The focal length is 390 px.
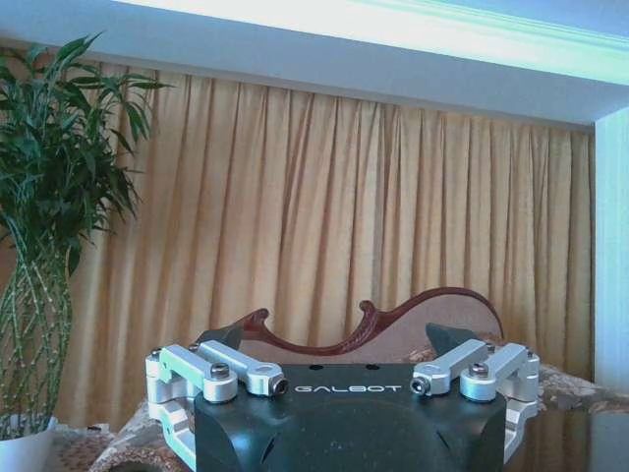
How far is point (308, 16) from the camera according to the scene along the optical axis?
188.4cm

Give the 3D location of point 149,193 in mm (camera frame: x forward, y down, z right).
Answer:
(2485, -310, -1069)

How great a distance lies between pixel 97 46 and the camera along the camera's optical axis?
2.196 meters

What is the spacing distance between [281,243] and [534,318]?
1.893 meters

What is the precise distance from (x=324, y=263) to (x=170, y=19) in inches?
65.18

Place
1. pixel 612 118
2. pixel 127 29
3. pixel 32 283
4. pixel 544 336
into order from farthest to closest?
pixel 544 336
pixel 612 118
pixel 127 29
pixel 32 283

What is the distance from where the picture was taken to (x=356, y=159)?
2713mm

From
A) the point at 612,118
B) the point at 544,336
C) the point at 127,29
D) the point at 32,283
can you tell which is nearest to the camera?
the point at 32,283

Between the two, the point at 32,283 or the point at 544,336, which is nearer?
the point at 32,283

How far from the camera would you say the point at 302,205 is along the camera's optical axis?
2659 millimetres

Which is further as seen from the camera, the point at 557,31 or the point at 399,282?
the point at 399,282

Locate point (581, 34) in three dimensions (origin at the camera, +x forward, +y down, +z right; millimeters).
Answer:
(2074, -1115, 1434)

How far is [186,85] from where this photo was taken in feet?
8.450

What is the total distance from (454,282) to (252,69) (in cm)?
192.8

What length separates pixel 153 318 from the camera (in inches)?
96.39

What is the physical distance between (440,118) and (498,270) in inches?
47.54

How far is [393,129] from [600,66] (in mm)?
1229

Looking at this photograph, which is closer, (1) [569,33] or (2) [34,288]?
(2) [34,288]

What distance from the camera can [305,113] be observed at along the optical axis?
2697 mm

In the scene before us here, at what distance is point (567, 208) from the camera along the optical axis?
116.00 inches

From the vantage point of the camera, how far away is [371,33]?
75.69 inches

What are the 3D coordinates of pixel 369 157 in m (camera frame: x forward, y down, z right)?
(2.719, -0.586, 0.373)

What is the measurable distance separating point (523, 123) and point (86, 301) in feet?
10.931
